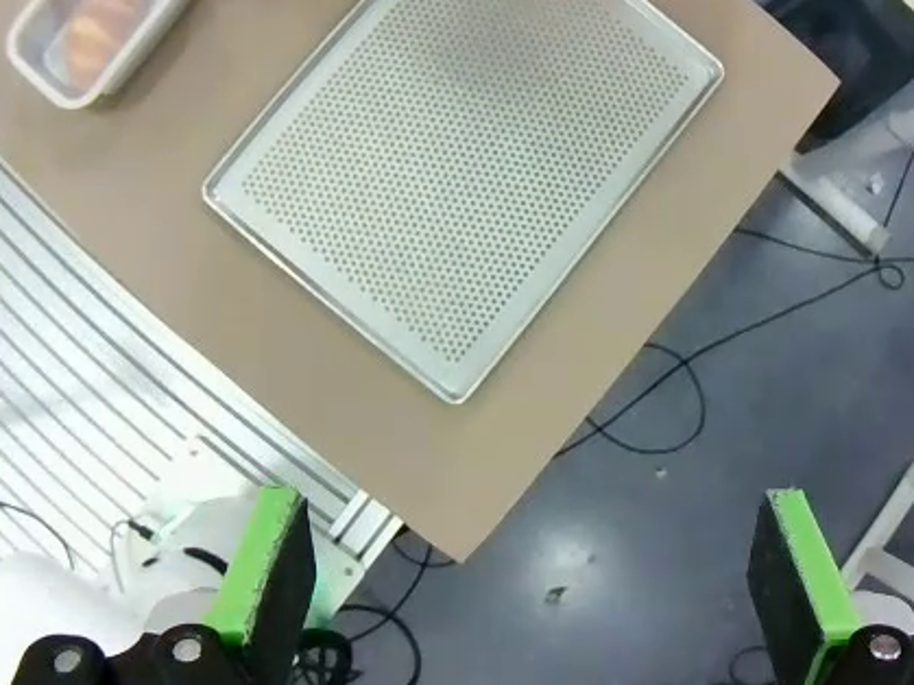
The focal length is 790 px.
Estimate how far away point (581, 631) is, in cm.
159.7
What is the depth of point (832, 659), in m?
0.10
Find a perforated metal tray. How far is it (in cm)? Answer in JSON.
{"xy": [470, 131], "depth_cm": 70.6}
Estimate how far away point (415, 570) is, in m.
1.57
